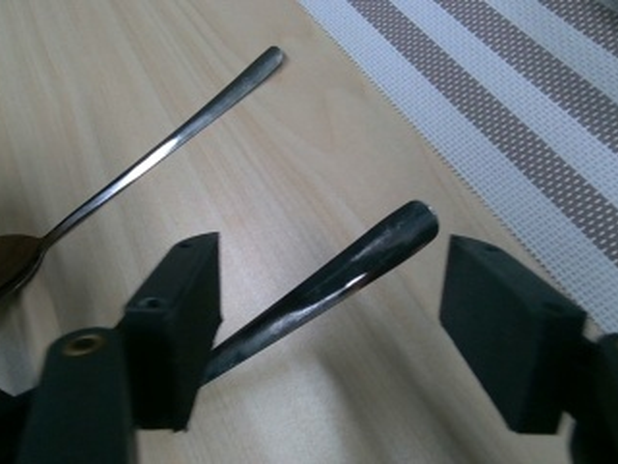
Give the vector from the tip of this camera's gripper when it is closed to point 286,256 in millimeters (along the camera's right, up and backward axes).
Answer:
(-12, 0, -34)

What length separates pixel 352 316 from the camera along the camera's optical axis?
13.3 cm

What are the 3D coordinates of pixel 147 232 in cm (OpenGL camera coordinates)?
(-6.5, 0.0, -16.7)

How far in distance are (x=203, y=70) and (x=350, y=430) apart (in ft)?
0.508

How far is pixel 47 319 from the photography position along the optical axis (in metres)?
0.168

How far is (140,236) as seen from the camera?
0.548 ft

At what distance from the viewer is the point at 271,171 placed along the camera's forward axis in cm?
15.8

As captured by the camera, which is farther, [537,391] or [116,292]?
[116,292]

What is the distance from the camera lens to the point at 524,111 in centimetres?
13.7

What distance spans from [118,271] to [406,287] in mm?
112

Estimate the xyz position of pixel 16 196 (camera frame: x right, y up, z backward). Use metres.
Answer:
(-0.142, 0.017, -0.196)

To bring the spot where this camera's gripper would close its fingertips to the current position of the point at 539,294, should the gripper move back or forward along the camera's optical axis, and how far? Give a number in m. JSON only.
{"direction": "back", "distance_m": 0.042}

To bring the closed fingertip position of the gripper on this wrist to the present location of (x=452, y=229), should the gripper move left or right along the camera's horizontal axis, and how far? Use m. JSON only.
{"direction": "right", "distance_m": 0.041}

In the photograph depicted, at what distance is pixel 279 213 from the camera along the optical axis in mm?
152

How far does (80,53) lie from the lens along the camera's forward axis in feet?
0.703

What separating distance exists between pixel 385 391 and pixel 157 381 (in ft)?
0.246

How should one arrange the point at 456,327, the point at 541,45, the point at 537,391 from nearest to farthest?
the point at 537,391 < the point at 456,327 < the point at 541,45

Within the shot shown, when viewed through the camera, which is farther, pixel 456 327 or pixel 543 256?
pixel 543 256

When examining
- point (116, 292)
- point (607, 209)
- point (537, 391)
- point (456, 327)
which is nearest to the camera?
point (537, 391)

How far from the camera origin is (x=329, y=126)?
15.7cm

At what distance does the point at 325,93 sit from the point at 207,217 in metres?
0.066

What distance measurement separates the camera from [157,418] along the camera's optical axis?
73 millimetres

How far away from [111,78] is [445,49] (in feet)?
0.506

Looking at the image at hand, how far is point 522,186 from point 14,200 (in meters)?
0.217

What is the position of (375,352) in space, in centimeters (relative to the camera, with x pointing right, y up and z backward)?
(2.0, -3.7, -12.8)

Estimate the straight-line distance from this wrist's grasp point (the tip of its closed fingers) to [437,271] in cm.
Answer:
4.0

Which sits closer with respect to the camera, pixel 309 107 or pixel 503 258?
pixel 503 258
